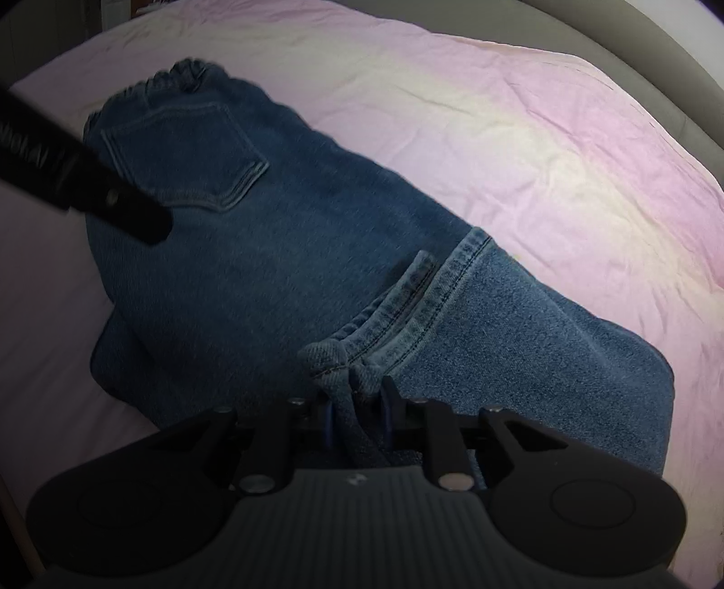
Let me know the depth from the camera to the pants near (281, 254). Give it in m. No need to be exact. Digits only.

0.20

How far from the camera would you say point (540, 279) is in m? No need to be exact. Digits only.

0.26

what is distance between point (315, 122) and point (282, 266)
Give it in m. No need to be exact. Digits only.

0.21

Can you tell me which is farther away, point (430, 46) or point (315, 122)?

point (430, 46)

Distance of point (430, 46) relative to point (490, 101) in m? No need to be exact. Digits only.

0.25

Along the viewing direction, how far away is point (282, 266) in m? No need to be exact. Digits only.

0.19

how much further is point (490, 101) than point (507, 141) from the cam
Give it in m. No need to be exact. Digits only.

0.07

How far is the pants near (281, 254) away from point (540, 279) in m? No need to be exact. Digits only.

0.21

